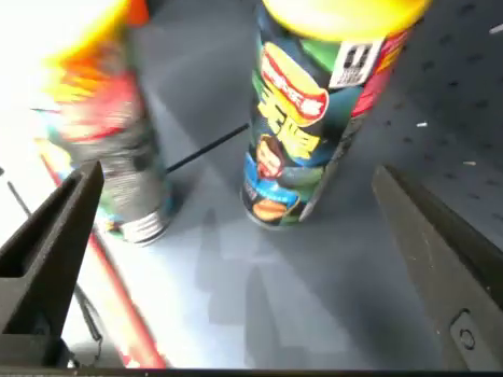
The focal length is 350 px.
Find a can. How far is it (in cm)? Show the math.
Position in the image: (101, 129)
Edge pixels: (47, 135), (146, 113)
Size in pixels = √((146 − 47)² + (135 − 113)²) = 101 px
Physical size ≈ 5.0 cm
Distance = focal length × physical size ÷ size in pixels = 350 × 5.0 ÷ 101 = 17.3 cm
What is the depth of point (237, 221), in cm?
32.9
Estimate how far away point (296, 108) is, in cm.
17.5
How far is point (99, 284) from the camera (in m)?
0.300
